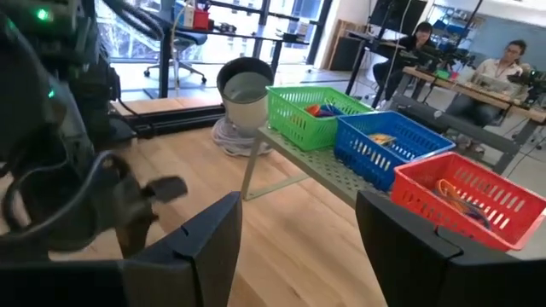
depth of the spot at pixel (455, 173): 0.358 metres
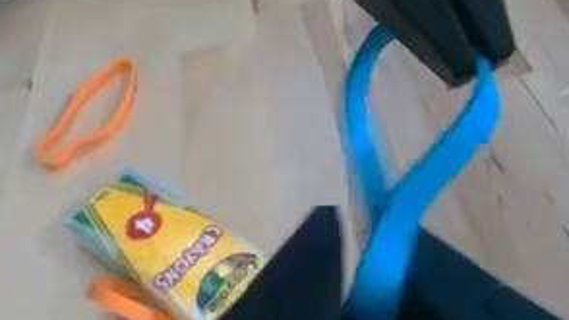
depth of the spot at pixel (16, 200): 0.304 metres
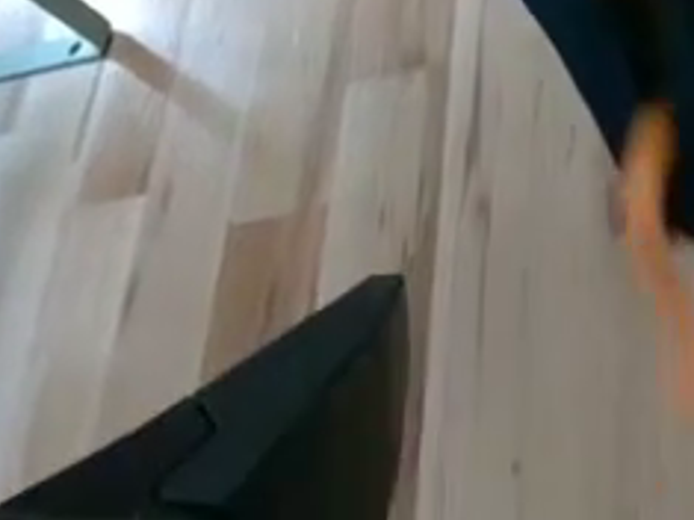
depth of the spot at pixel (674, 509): 0.236 metres
